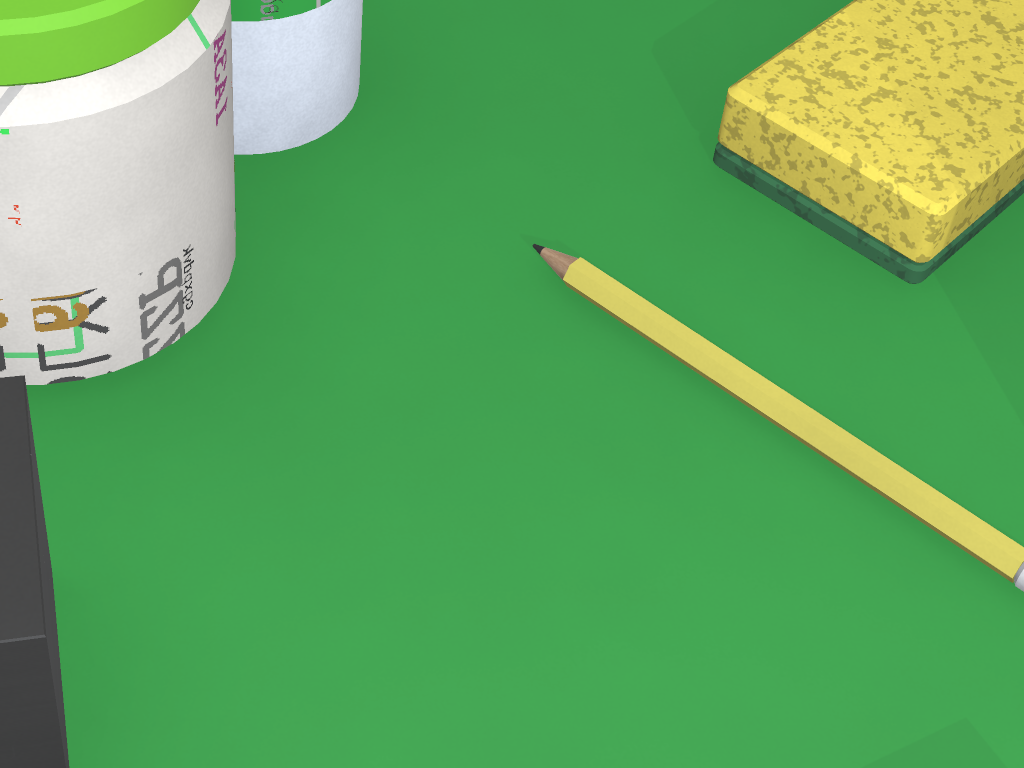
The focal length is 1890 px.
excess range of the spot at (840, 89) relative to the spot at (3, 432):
141mm.
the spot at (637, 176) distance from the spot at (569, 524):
115mm.
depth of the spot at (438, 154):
474mm.
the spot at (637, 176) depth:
476mm.
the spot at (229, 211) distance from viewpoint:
417mm.
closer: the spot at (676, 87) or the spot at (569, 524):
The spot at (569, 524).
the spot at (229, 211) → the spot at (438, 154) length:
75mm.
